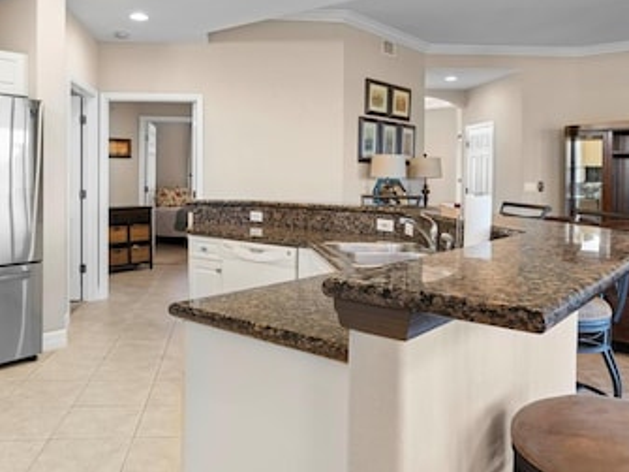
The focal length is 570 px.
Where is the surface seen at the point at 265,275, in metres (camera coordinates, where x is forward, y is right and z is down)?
(3.58, -0.31, 0.23)

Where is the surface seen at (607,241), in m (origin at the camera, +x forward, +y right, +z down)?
(1.74, 0.84, 0.01)

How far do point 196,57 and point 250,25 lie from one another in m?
0.59

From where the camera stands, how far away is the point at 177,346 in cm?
398

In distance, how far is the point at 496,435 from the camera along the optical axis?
1490mm

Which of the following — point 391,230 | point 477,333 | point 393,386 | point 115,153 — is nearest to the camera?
point 393,386

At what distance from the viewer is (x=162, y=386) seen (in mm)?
3257

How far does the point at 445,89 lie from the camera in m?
8.45

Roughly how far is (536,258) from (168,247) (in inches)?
318

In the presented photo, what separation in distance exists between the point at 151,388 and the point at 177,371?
0.28m

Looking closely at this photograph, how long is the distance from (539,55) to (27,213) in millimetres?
5909

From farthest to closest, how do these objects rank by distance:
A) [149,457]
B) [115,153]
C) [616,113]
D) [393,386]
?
1. [115,153]
2. [616,113]
3. [149,457]
4. [393,386]

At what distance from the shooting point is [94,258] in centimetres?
516

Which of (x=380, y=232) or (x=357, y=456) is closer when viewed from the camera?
(x=357, y=456)

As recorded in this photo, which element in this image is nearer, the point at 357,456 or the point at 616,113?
the point at 357,456

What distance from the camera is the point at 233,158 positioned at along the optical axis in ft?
17.2

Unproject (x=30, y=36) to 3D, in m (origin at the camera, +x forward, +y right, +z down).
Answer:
(3.60, -1.90, -1.33)

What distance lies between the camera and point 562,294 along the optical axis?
3.22 ft

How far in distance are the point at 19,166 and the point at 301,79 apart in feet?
8.84

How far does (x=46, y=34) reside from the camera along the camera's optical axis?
362 centimetres

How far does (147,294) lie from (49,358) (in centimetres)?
192

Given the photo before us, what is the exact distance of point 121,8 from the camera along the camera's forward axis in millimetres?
4056

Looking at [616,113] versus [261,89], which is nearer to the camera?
[261,89]
